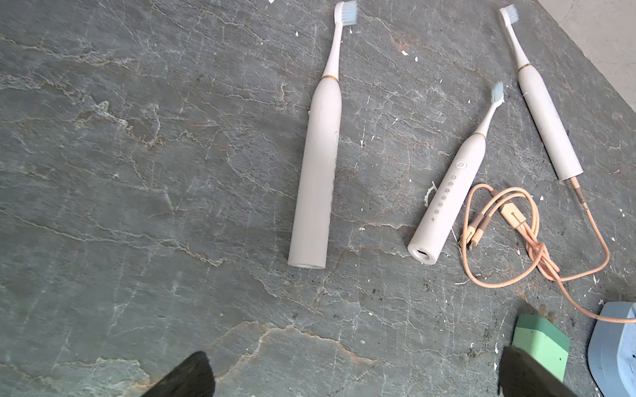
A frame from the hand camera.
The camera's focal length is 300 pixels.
Input: Point (178, 259) or the blue power strip seen at (614, 365): which one is nearer the camera?
Output: point (178, 259)
Input: How far away from the viewer does the dark counter seen at (73, 181) sit?
Output: 185 mm
Input: How far is point (91, 47) from me, looking through this camera?
Output: 206 mm
